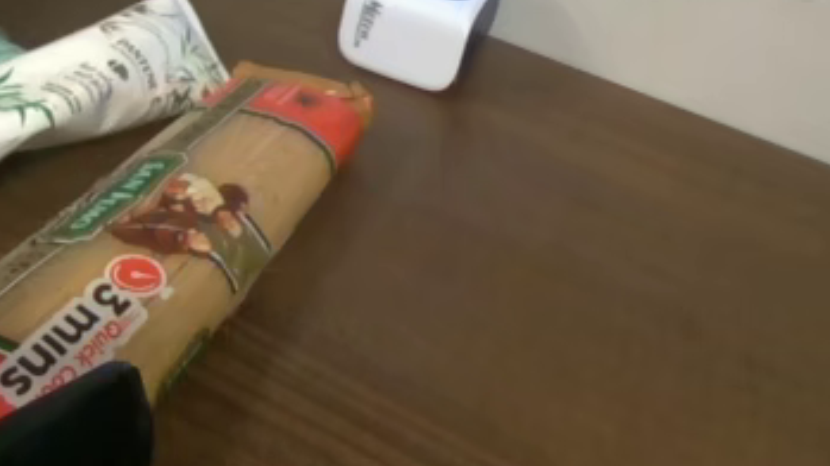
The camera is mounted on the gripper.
left/right distance from the fingertips to the pasta packet at <127, 260>
Tell me briefly. It comes to 15.1cm left.
How much more forward travel do the fingers need to be level with the pasta packet at <127, 260>? Tell me briefly. Close to 17.0cm.
